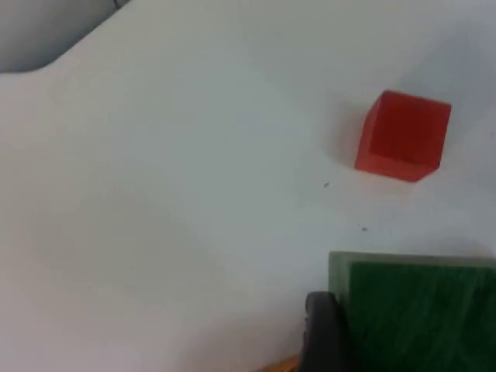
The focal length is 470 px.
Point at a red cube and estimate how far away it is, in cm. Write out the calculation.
Location: (403, 137)
Edge pixels: (394, 177), (412, 95)
Size in the image = sqrt((412 - 394)^2 + (177 - 95)^2) = 84 px
Real size ≈ 6.3 cm
Distance from the camera = focal length * real size / size in the image = 470 * 6.3 / 84 = 35.2 cm
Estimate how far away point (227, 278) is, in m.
0.359
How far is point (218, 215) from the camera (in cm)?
36.8
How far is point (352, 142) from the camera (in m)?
0.377
